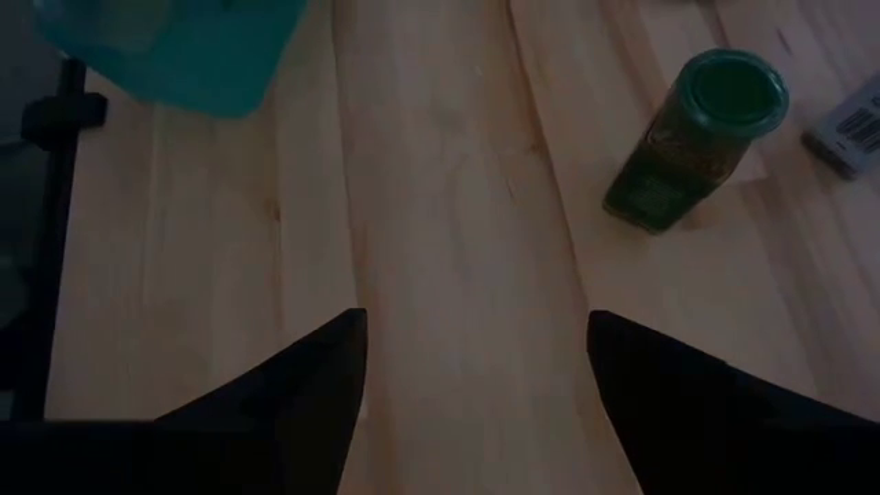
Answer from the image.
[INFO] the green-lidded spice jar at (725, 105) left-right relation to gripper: right
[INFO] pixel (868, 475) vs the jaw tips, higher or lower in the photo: lower
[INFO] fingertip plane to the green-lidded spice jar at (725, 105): 0.099 m
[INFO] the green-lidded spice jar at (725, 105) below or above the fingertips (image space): above
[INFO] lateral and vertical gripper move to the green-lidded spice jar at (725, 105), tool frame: 0.107 m to the right, 0.048 m up
